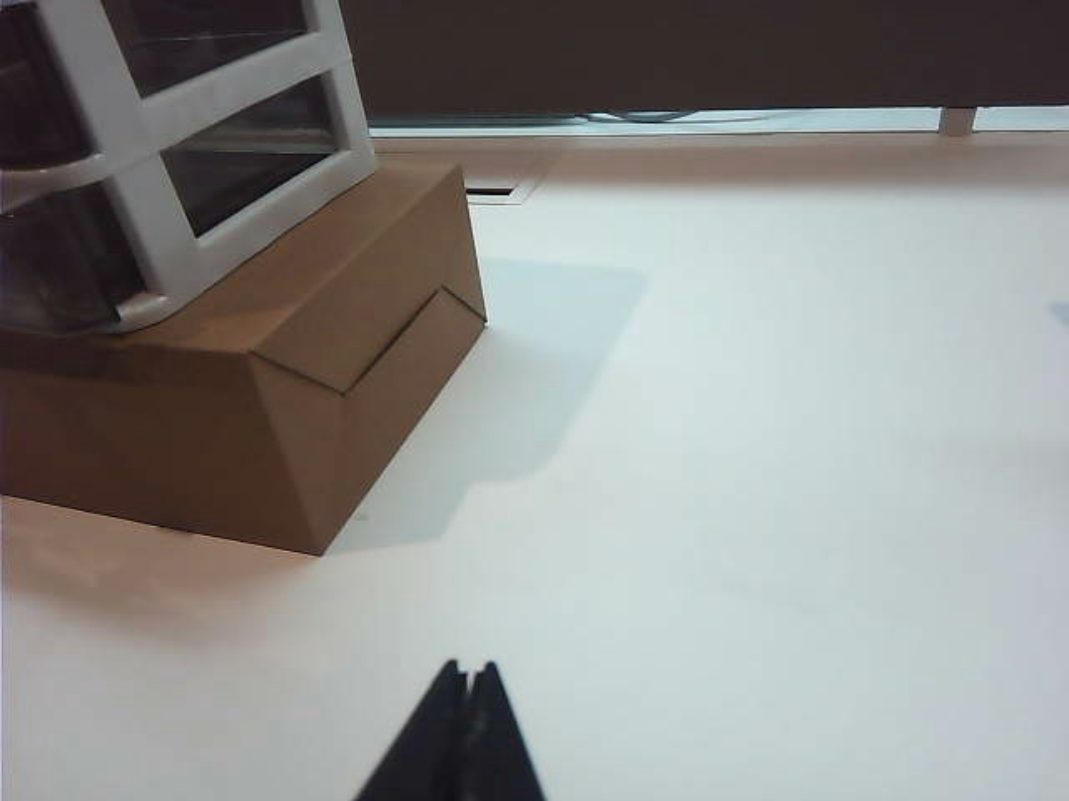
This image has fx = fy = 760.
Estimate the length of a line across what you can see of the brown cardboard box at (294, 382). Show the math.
Physical span ≈ 21.8 cm
Opposite edges: (37, 499), (481, 298)
Span in the image = √((481 − 37)² + (499 − 298)²) = 487 px
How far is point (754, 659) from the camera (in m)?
0.235
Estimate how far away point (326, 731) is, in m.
0.230
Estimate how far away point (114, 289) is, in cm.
25.2
